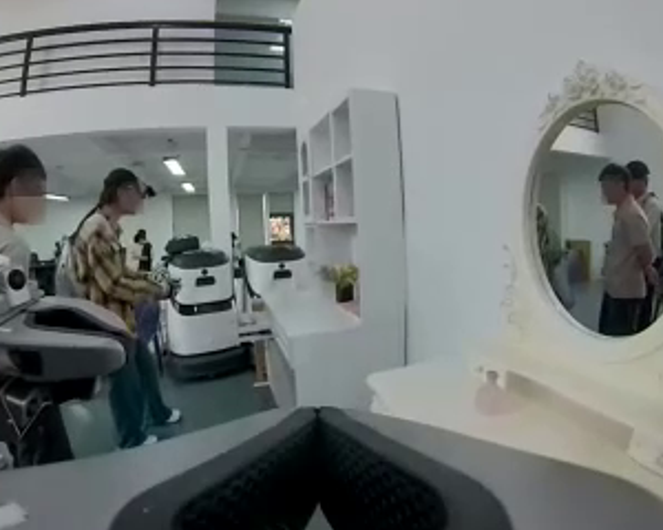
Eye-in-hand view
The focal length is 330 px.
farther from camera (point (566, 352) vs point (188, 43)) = point (188, 43)
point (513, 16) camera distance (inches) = 31.8
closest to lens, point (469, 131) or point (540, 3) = point (540, 3)
